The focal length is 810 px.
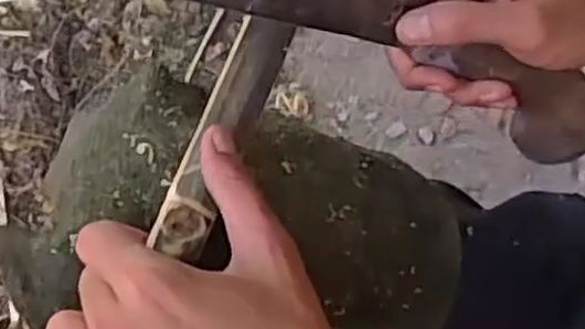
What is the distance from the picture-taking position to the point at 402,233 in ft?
1.491

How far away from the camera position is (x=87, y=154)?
0.411 metres

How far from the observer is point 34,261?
404mm

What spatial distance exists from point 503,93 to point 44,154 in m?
0.589

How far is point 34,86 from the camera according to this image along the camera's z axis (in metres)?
0.903

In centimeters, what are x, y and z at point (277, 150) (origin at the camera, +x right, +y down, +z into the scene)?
(-0.8, -0.8, 42.5)

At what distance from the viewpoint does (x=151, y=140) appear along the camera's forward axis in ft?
1.298

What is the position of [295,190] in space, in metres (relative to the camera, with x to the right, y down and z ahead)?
(0.001, 0.012, 0.417)

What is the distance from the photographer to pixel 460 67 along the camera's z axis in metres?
0.452

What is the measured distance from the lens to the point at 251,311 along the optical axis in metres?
0.330

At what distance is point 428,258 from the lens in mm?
464

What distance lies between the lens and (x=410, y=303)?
45.6 centimetres

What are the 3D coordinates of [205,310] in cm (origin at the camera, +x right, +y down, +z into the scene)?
(-3.4, 5.6, 32.3)
